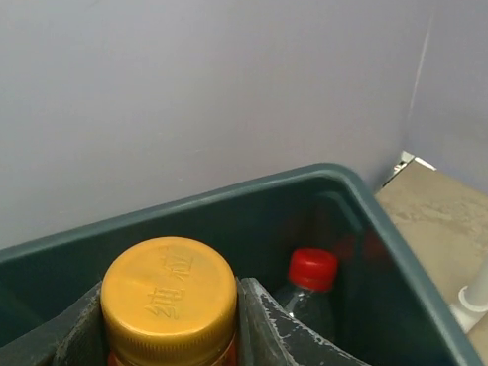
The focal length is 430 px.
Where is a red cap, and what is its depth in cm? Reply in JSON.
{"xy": [312, 270], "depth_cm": 29.0}
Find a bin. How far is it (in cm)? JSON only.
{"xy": [306, 206], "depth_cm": 27.8}
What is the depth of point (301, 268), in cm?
29.2
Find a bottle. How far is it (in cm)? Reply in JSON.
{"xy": [170, 295], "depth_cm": 11.3}
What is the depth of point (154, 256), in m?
0.12
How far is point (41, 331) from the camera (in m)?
0.10
